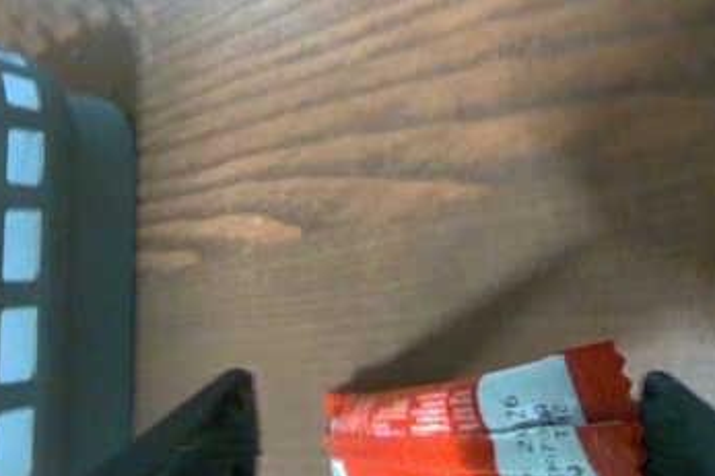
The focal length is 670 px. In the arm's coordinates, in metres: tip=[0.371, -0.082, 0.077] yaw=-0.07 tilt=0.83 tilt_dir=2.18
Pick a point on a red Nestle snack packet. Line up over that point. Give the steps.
Red Nestle snack packet: pixel (567, 390)
Where the gripper would land: (628, 355)
Gap right in the picture: about 0.009 m (measured in the arm's xy plane; from this camera angle, the point appears left of the landing spot)
Gap up in the picture: about 0.000 m
Picture right, in the arm's axes = (cos(yaw), sin(yaw)) = (cos(-0.07), sin(-0.07)) = (0.998, -0.070)
Picture up, in the arm's axes = (-sin(yaw), cos(yaw)) = (0.070, 0.998)
Move = gap right * picture right + gap up * picture up = 0.009 * (0.998, -0.070) + 0.000 * (0.070, 0.998) = (0.009, -0.001) m
New position = tip + move = (0.371, -0.082) + (0.009, -0.001) = (0.380, -0.083) m
Length of the move = sqrt(0.009^2 + (-0.001)^2) = 0.009 m
Already lined up (within 0.02 m)? 0.009 < 0.02, so yes
